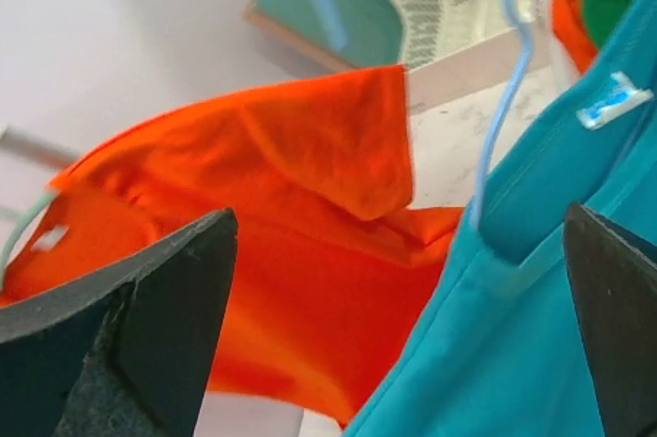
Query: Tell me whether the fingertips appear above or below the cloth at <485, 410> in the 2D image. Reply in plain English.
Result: In the 2D image, the fingertips are above the cloth at <485, 410>.
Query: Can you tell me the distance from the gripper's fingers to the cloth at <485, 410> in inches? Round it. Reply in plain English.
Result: The separation between the fingertips and the cloth at <485, 410> measures 6 inches.
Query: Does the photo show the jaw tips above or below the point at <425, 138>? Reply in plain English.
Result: In the photo, the jaw tips are below the point at <425, 138>.
